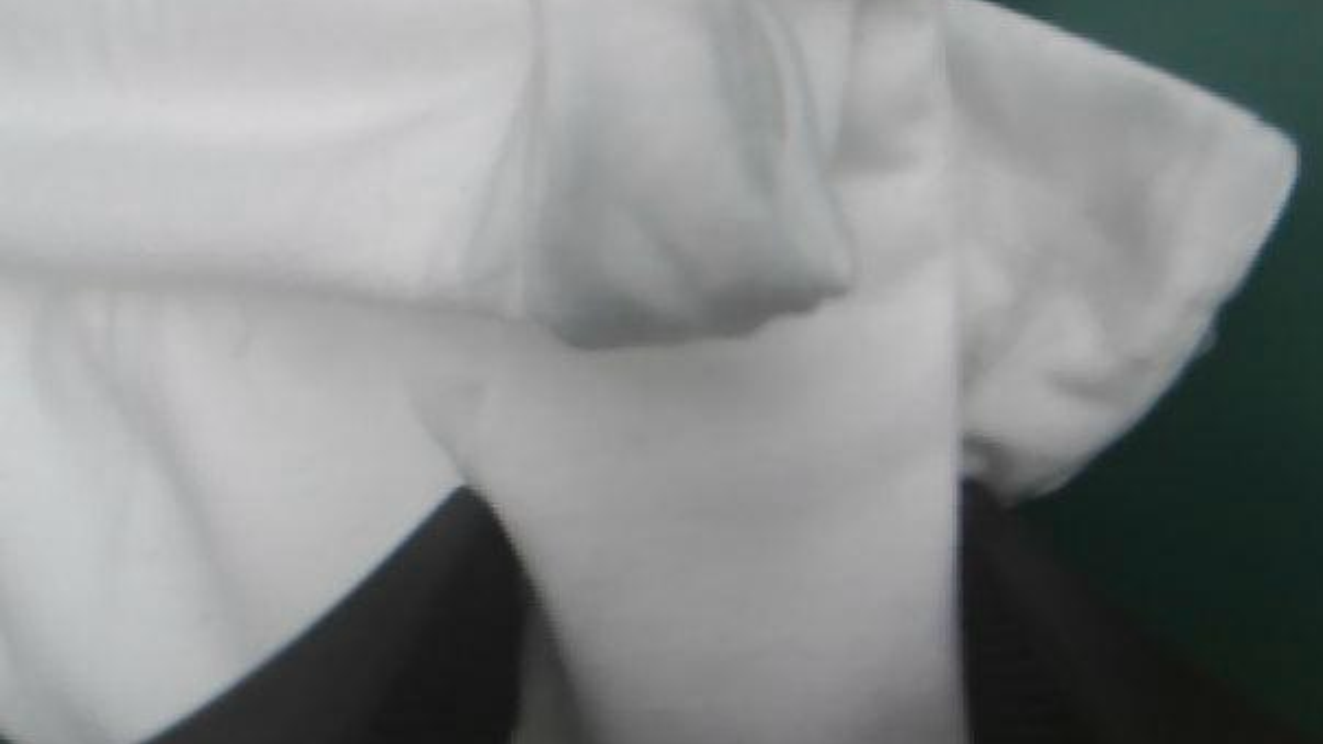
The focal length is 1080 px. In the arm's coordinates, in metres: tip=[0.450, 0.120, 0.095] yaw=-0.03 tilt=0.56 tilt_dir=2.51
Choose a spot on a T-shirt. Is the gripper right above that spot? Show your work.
T-shirt: pixel (330, 183)
Spot straight below the gripper: (711, 560)
Gap right in the picture ≈ -0.043 m
Gap up in the picture ≈ 0.042 m
Picture right, in the arm's axes = (cos(yaw), sin(yaw)) = (cos(-0.03), sin(-0.03)) = (1.000, -0.030)
Picture up, in the arm's axes = (-sin(yaw), cos(yaw)) = (0.030, 1.000)
Move = gap right * picture right + gap up * picture up = -0.043 * (1.000, -0.030) + 0.042 * (0.030, 1.000) = (-0.042, 0.043) m
New position = tip + move = (0.450, 0.120) + (-0.042, 0.043) = (0.408, 0.163) m
Distance to move = sqrt((-0.042)^2 + 0.043^2) = 0.060 m
Lined up (within 0.02 m)? 0.060 >= 0.02, so no
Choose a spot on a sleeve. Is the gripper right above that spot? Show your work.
Sleeve: pixel (1124, 194)
Spot straight below the gripper: (711, 560)
Gap right in the picture ≈ 0.041 m
Gap up in the picture ≈ 0.042 m
Picture right, in the arm's axes = (cos(yaw), sin(yaw)) = (cos(-0.03), sin(-0.03)) = (1.000, -0.030)
Picture up, in the arm's axes = (-sin(yaw), cos(yaw)) = (0.030, 1.000)
Move = gap right * picture right + gap up * picture up = 0.041 * (1.000, -0.030) + 0.042 * (0.030, 1.000) = (0.042, 0.041) m
New position = tip + move = (0.450, 0.120) + (0.042, 0.041) = (0.492, 0.161) m
Distance to move = sqrt(0.042^2 + 0.041^2) = 0.059 m
Lined up (within 0.02 m)? 0.059 >= 0.02, so no
